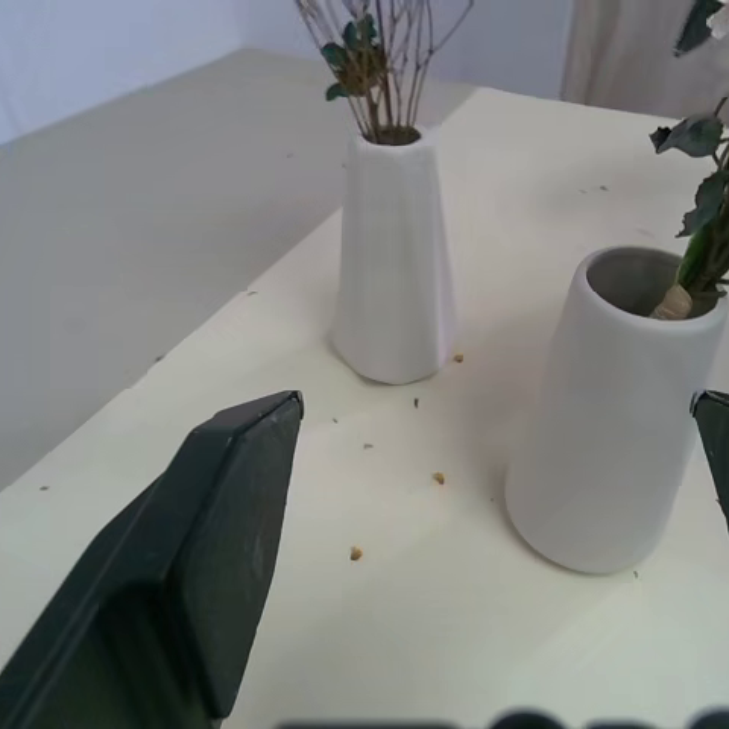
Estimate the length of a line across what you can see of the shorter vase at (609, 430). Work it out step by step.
Physical span ~ 14.8 cm
Opposite edges: (563, 565), (671, 252)
Span in pixels = sqrt((671 - 563)**2 + (565 - 252)**2) = 331 px
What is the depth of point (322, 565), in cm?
28.4
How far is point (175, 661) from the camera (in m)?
0.06
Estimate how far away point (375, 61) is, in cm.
29.1
